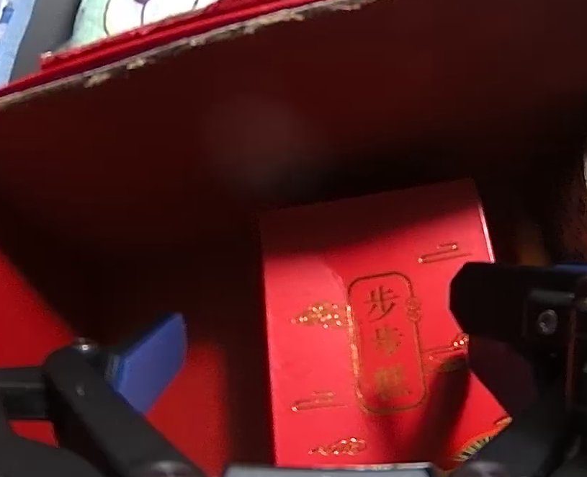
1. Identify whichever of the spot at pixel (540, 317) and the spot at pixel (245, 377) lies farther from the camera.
The spot at pixel (245, 377)
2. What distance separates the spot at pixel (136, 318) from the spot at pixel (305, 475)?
~0.179 m
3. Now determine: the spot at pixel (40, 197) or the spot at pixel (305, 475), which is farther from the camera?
The spot at pixel (40, 197)
